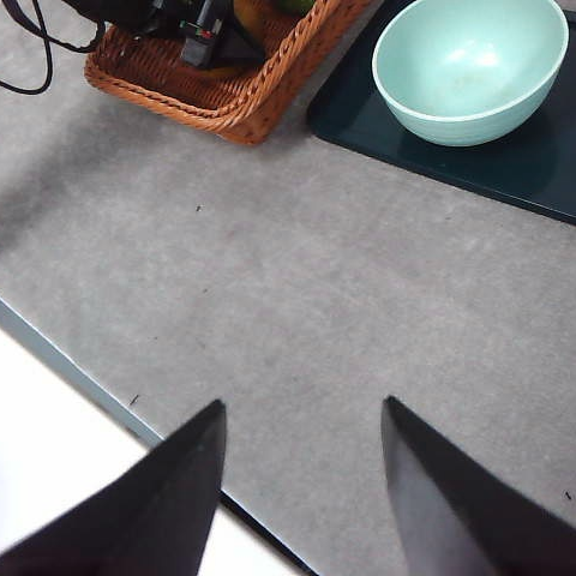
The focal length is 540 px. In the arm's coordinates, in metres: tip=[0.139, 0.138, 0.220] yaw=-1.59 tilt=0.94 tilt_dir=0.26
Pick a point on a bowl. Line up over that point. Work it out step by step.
Bowl: at (463, 69)
Going straight down, the gripper lands at: (436, 520)
Error right in the image ≈ 0.058 m
Error up in the image ≈ 0.300 m
Image right, in the arm's axes = (cos(yaw), sin(yaw)) = (cos(-1.59), sin(-1.59)) = (-0.019, -1.000)
Image up, in the arm's axes = (-sin(yaw), cos(yaw)) = (1.000, -0.019)
Move = error right × image right + error up × image up = 0.058 × (-0.019, -1.000) + 0.300 × (1.000, -0.019) = (0.299, -0.064) m
New position = tip + move = (0.139, 0.138) + (0.299, -0.064) = (0.438, 0.074) m
Distance to move = √(0.299² + (-0.064)²) = 0.306 m
Lined up before moving (within 0.02 m)? 0.306 ≥ 0.02, so no
